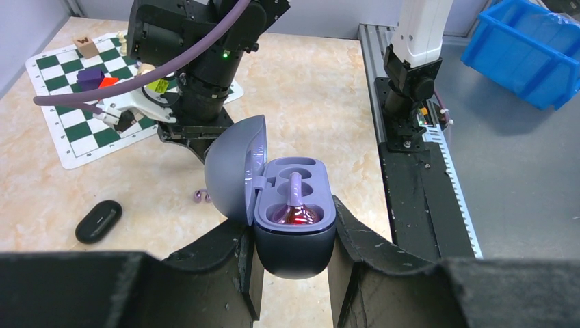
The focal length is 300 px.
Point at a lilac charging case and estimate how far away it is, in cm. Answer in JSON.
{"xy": [246, 181], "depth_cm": 9.5}
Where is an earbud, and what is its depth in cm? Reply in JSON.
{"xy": [196, 197], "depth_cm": 45.8}
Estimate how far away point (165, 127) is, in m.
0.37
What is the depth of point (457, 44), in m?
0.75
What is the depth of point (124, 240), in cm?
41.6
